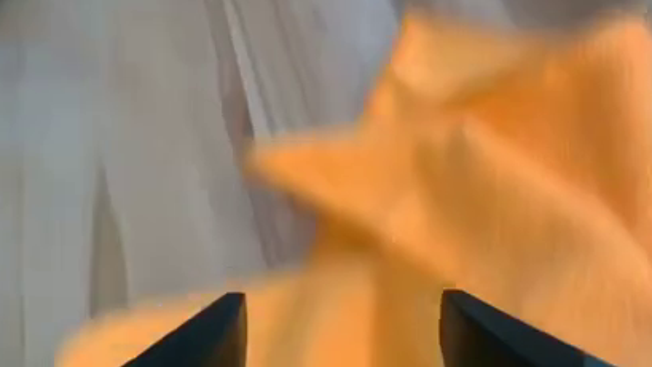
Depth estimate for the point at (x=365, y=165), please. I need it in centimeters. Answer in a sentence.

The distance from the camera to the point at (x=365, y=165) is 21.2 centimeters.

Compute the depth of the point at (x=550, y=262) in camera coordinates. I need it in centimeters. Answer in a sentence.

Looking through the camera, the point at (x=550, y=262) is about 16.4 centimeters away.

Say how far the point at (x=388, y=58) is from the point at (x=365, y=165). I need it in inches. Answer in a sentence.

The direct distance between the point at (x=388, y=58) and the point at (x=365, y=165) works out to 2.4 inches.

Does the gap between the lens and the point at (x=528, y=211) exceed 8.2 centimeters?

yep

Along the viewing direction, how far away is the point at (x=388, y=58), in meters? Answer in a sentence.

In this image, the depth of the point at (x=388, y=58) is roughly 0.244 meters.

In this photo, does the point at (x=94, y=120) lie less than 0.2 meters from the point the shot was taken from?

nope

